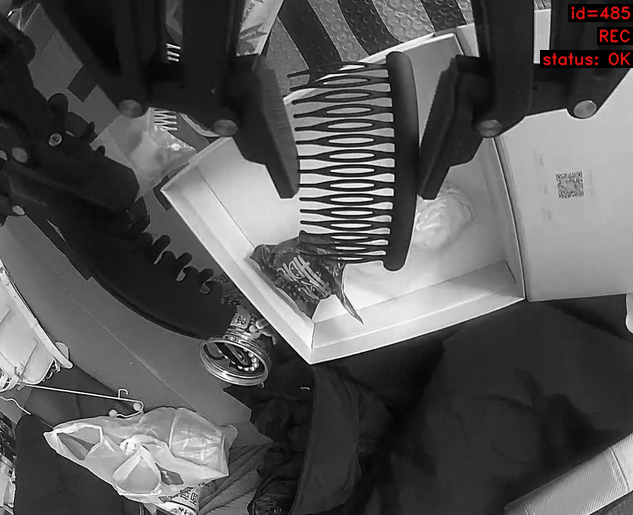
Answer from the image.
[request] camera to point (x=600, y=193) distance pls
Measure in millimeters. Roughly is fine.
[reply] ~173 millimeters
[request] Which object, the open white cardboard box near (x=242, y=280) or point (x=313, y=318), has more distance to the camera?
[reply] Point (x=313, y=318)
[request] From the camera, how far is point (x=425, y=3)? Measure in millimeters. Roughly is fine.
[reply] ~197 millimeters
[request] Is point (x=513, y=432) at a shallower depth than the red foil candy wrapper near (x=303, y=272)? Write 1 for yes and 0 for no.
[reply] 1
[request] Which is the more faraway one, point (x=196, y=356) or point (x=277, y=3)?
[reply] Point (x=196, y=356)
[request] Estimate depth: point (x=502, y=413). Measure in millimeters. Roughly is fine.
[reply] ~222 millimeters
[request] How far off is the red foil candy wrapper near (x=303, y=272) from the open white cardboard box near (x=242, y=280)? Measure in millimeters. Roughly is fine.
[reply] ~59 millimeters
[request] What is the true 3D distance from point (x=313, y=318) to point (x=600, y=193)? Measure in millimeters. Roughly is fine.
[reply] ~336 millimeters
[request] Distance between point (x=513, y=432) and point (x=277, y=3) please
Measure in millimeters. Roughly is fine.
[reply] ~411 millimeters
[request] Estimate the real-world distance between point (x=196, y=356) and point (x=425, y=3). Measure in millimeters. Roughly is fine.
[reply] ~554 millimeters
